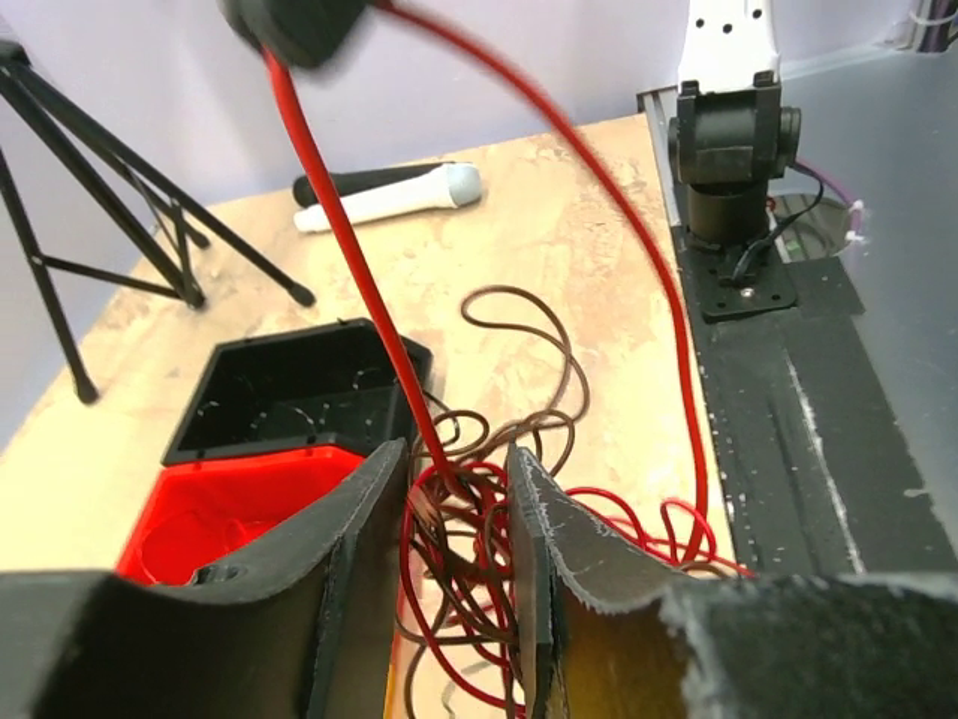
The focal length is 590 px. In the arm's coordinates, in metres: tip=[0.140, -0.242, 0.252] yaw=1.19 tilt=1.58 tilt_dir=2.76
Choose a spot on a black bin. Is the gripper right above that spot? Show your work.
Black bin: at (291, 390)
Spot straight below the gripper: (593, 690)
Offset right in the image ≈ -0.233 m
Offset up in the image ≈ 0.248 m
Image right, in the arm's axes = (cos(yaw), sin(yaw)) = (cos(1.19), sin(1.19)) = (0.372, 0.928)
Image up, in the arm's axes = (-sin(yaw), cos(yaw)) = (-0.928, 0.372)
Move = offset right * image right + offset up * image up = -0.233 * (0.372, 0.928) + 0.248 * (-0.928, 0.372) = (-0.317, -0.124) m
New position = tip + move = (0.140, -0.242) + (-0.317, -0.124) = (-0.177, -0.366) m
Length of the move = sqrt((-0.317)^2 + (-0.124)^2) = 0.340 m
Lined up (within 0.02 m)? 0.340 >= 0.02, so no
